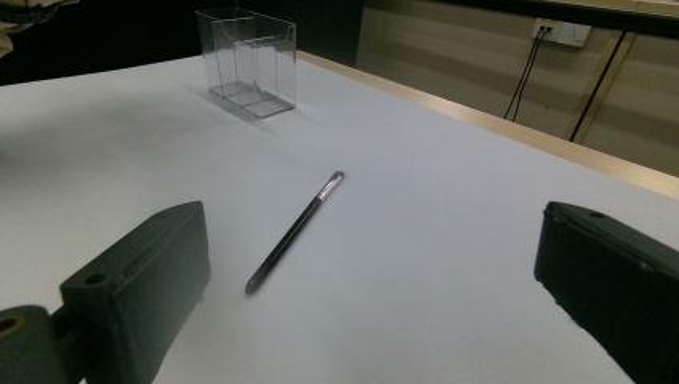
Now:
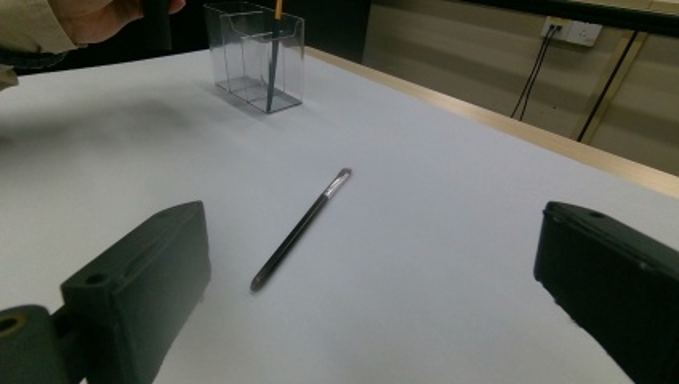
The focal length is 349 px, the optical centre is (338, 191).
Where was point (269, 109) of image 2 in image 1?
[262, 114]
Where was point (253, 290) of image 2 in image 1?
[248, 293]
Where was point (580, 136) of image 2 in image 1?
[572, 136]
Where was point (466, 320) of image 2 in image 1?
[459, 319]
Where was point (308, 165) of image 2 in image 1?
[301, 169]
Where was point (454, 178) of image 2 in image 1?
[446, 179]
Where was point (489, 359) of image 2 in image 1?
[481, 356]
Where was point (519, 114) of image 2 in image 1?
[512, 115]
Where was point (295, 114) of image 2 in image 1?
[288, 118]
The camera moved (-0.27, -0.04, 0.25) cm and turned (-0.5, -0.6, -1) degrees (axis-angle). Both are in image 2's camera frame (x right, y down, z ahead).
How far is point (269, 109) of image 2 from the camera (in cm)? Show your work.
Same point in image 1: (262, 114)
Lens distortion: small
Without the rotation = (262, 114) rotated by (0.5, 0.6, 1) degrees = (267, 110)
Shift in x = 267 - 269 = -2 px, too small to triangulate
Depth ≈ 41.5 cm
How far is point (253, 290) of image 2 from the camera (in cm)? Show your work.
Same point in image 1: (248, 293)
Lens distortion: small
Without the rotation = (248, 293) rotated by (0.5, 0.6, 1) degrees = (250, 288)
Shift in x = 250 - 253 = -3 px, too small to triangulate
Depth ≈ 21.5 cm
